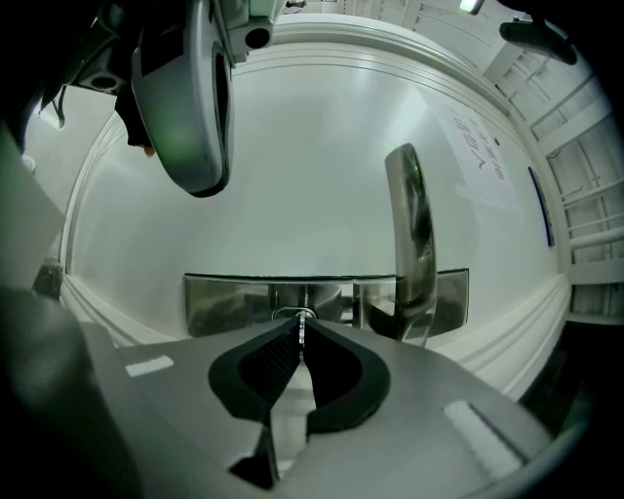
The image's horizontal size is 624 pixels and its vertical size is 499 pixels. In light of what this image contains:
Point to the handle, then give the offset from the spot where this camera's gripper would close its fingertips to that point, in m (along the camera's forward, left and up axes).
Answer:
(412, 235), offset (-0.033, -0.065, 0.059)

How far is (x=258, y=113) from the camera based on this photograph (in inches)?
6.58

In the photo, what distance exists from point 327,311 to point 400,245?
0.079m

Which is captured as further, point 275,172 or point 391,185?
point 275,172

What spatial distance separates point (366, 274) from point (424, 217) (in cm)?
7.9

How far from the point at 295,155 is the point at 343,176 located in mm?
61

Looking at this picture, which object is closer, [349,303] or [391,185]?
[391,185]

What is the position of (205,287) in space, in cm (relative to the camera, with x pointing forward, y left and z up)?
(12.9, 10.8, -4.3)

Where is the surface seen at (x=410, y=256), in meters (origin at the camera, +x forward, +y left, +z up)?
(0.073, -0.057, -0.006)

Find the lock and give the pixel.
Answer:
(293, 314)

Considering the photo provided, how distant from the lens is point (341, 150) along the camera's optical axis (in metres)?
0.153

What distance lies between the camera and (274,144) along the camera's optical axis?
0.157m

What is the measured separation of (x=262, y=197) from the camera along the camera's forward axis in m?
0.147

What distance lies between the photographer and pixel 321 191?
0.147 meters

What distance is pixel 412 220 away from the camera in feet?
0.241

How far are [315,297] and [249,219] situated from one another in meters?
0.102

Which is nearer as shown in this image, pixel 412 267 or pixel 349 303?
pixel 412 267

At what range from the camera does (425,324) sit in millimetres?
63

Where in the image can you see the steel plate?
(229,302)

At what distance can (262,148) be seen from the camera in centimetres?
15.7
